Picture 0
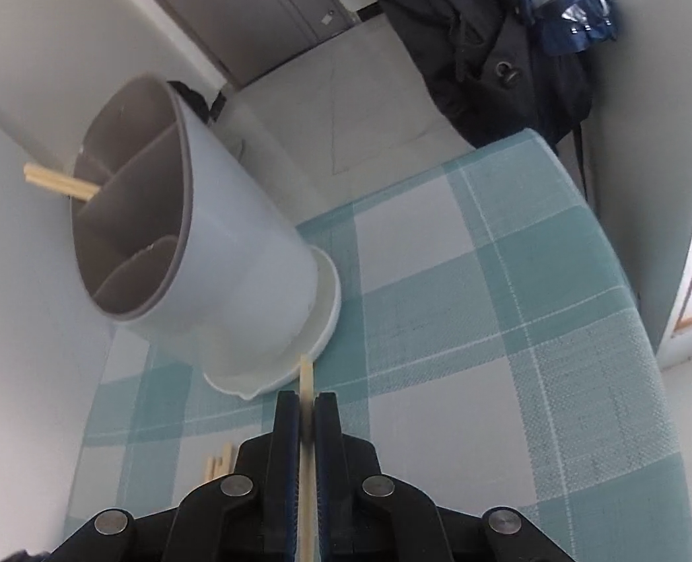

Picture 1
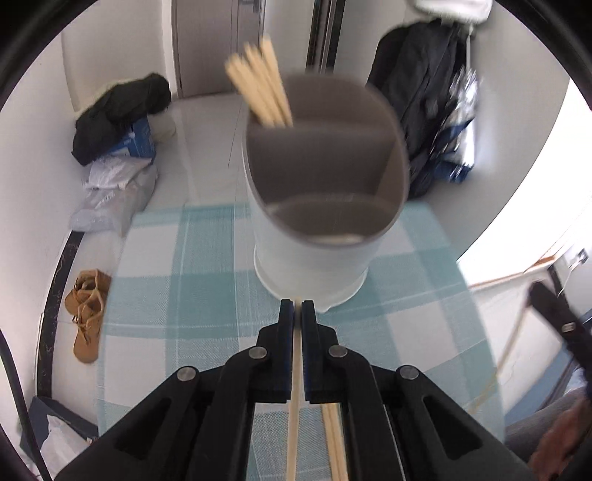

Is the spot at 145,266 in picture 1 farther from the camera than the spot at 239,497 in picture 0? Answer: Yes
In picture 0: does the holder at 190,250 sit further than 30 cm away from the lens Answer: No
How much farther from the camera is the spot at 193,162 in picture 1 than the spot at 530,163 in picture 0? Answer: 79.9 cm
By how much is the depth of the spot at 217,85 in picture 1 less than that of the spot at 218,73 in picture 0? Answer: 47.4 cm
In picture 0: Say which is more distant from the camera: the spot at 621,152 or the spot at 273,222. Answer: The spot at 621,152
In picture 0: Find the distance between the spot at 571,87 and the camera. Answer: 31.9 cm
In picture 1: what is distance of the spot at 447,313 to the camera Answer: 22.4 cm
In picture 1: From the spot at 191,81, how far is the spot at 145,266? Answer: 235.6 cm
